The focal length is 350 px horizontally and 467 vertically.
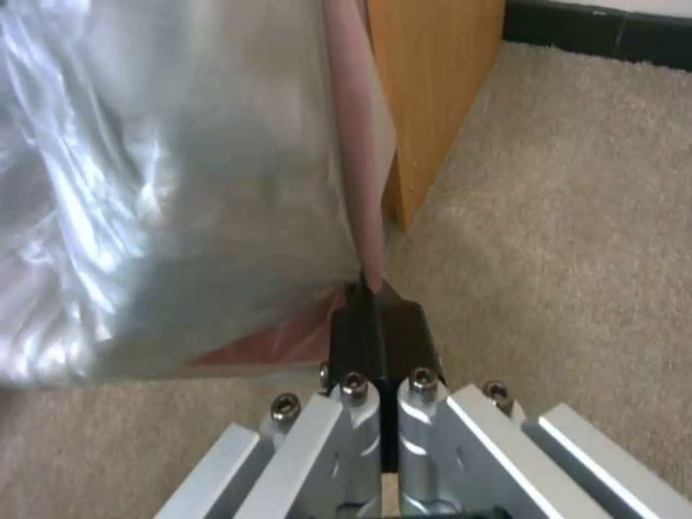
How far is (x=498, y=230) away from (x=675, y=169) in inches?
8.61

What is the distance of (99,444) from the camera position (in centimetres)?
45.7

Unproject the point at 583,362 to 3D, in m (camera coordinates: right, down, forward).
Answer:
(0.254, 0.080, 0.370)

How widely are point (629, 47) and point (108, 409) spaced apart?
2.708ft

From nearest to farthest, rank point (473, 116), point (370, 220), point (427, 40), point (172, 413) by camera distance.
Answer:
1. point (370, 220)
2. point (427, 40)
3. point (172, 413)
4. point (473, 116)

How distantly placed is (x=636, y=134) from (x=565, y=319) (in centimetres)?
23.5

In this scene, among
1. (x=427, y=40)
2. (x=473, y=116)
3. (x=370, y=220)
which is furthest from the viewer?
(x=473, y=116)

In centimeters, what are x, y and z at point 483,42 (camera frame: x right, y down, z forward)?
(20.4, -24.6, 51.5)

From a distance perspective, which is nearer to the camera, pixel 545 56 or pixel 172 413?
pixel 172 413

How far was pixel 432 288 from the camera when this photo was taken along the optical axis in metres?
0.441

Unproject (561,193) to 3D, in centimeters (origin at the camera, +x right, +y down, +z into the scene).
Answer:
(28.1, -6.8, 45.2)

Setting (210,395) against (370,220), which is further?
(210,395)

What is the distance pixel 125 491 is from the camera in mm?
424

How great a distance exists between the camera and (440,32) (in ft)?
1.288

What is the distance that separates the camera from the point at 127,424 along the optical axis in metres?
0.460

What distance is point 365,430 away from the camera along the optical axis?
0.279ft

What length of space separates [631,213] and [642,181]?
4.1 centimetres

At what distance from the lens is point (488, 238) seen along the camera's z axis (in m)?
0.451

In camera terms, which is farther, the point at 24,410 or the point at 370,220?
the point at 24,410

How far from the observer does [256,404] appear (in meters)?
0.420

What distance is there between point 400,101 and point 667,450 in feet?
1.176

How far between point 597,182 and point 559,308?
0.149 meters

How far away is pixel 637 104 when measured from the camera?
1.562 ft
